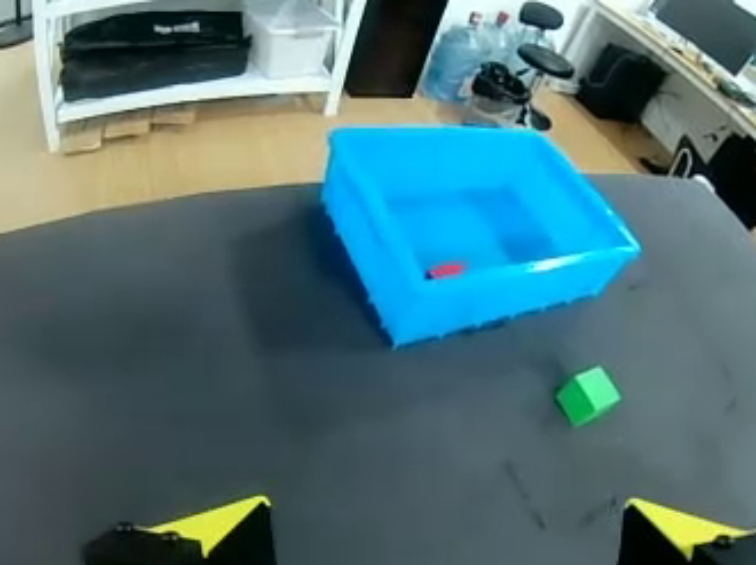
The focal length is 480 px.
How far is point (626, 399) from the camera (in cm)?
37.8
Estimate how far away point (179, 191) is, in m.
1.271
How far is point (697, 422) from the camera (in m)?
0.393
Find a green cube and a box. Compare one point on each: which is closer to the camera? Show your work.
Green cube: at (585, 392), depth ≈ 32.9 cm
Box: at (482, 225), depth ≈ 43.9 cm
Comparison: 32.9 < 43.9
Answer: green cube
